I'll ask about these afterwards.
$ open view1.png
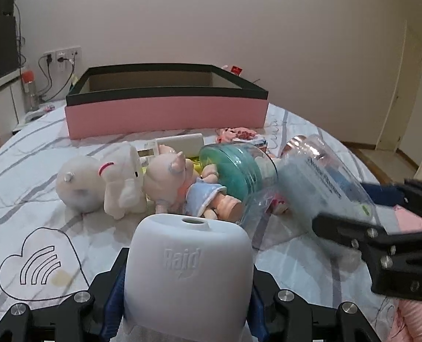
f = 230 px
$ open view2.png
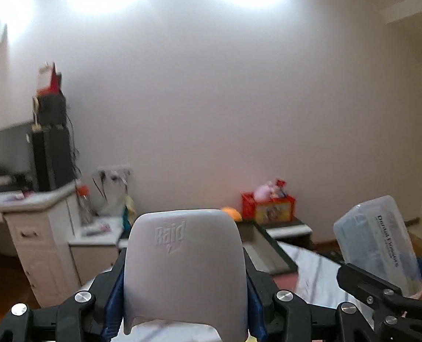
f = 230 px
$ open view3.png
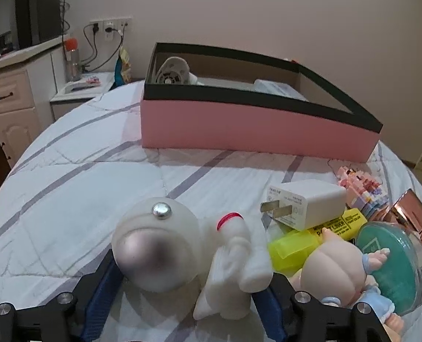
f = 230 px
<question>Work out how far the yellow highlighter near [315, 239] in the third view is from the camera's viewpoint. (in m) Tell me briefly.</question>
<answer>I'd say 0.126 m.</answer>
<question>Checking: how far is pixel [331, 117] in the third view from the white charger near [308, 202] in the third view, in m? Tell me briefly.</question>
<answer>The distance is about 0.123 m.</answer>
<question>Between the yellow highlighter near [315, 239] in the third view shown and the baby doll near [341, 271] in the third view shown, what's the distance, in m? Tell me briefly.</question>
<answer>roughly 0.043 m</answer>
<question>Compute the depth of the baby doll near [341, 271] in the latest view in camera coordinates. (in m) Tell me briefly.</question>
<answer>About 0.083 m.</answer>
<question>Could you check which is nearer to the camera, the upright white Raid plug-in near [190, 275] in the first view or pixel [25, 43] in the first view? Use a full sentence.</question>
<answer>The upright white Raid plug-in near [190, 275] in the first view sits closer.</answer>
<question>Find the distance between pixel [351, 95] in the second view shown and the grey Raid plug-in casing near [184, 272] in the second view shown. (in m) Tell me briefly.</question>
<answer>Approximately 2.118 m.</answer>
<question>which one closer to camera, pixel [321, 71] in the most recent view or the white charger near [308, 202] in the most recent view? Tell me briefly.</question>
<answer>The white charger near [308, 202] in the most recent view.</answer>
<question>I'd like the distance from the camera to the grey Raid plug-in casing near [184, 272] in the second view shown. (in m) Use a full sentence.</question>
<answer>The camera is 0.076 m from the grey Raid plug-in casing near [184, 272] in the second view shown.</answer>
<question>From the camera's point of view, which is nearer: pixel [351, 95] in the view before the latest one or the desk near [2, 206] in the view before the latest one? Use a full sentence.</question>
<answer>The desk near [2, 206] in the view before the latest one is nearer.</answer>
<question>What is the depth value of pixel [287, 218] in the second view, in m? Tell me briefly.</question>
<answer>Pixel [287, 218] in the second view sits about 1.410 m away.</answer>
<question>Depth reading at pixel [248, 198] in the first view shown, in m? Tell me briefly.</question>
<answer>Depth: 0.147 m.</answer>
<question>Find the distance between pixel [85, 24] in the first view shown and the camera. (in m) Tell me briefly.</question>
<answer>0.980 m.</answer>
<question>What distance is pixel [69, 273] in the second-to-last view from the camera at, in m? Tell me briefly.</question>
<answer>0.969 m from the camera.</answer>
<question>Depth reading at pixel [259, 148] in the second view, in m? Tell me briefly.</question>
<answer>About 1.546 m from the camera.</answer>
